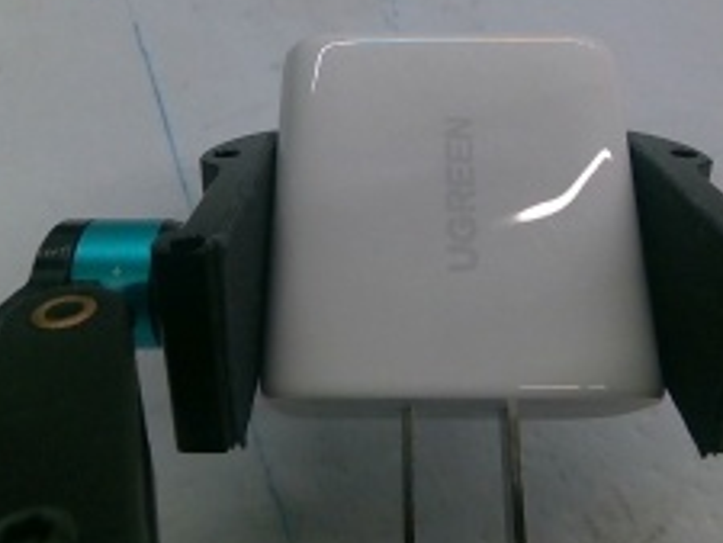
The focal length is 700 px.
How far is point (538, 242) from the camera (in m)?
0.091
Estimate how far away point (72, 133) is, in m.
0.143
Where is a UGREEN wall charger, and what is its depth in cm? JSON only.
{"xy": [464, 303], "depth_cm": 8.7}
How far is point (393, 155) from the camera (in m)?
0.095
